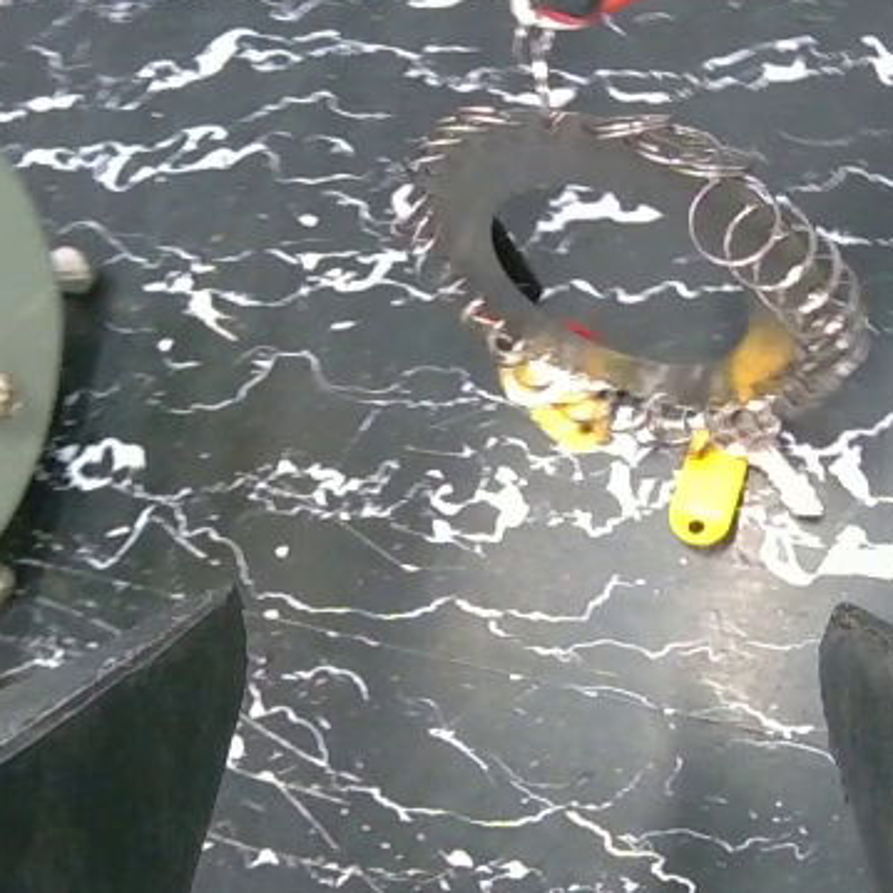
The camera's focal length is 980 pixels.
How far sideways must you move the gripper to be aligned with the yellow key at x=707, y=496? Right by 6.4 centimetres.
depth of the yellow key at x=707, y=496 Approx. 35.3 centimetres.
